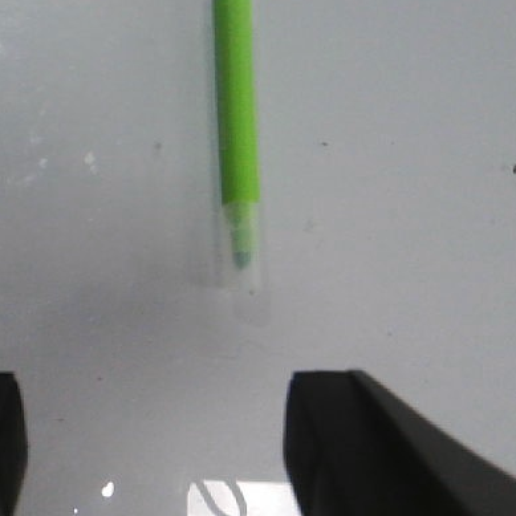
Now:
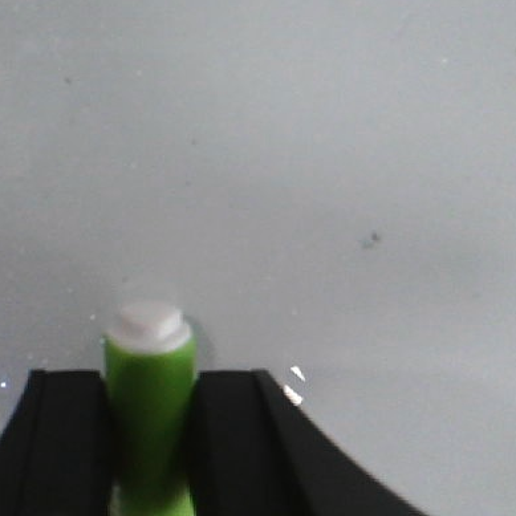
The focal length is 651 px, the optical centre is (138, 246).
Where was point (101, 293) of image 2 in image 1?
[191, 0]
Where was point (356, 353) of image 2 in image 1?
[300, 24]
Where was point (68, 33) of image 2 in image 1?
out of view
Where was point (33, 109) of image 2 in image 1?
out of view
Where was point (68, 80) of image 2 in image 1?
out of view
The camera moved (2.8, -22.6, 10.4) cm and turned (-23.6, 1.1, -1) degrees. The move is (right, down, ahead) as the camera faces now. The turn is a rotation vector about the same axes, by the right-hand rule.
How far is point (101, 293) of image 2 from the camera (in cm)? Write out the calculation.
Same point in image 1: (191, 0)
Lens distortion: small
With the camera's turn undone = (191, 0) rotated by (23.6, -1.1, 1) degrees = (201, -387)
Parallax in y = -387 - 293 = -680 px
Pixels from centre = -387 - 246 = -633 px
Depth = (focal length × move down - pixels from centre × move ahead) / parallax = (651 × (-22.6) - (-633) × 10.4) / (-680) = (-14712.6 - (-6583.2)) / (-680) = -8129.4 / (-680) = 12.0 cm
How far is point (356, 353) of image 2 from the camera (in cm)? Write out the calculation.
Same point in image 1: (300, 24)
Lens distortion: small
With the camera's turn undone = (300, 24) rotated by (23.6, -1.1, 1) degrees = (338, -342)
Parallax in y = -342 - 353 = -695 px
Pixels from centre = -342 - 246 = -588 px
Depth = (focal length × move down - pixels from centre × move ahead) / parallax = (651 × (-22.6) - (-588) × 10.4) / (-695) = (-14712.6 - (-6115.2)) / (-695) = -8597.4 / (-695) = 12.4 cm
